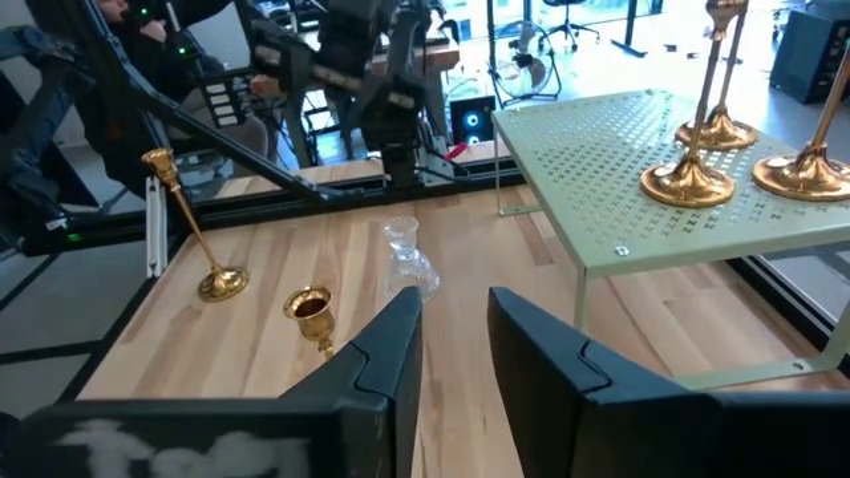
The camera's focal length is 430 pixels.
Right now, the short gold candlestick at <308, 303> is 21cm from the gripper tips.
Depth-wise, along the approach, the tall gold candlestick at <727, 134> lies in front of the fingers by 31cm.
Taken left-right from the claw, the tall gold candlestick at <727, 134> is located 27cm right.
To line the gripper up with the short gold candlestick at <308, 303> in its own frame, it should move 9cm left and 9cm down.
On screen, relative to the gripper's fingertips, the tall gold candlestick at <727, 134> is higher.
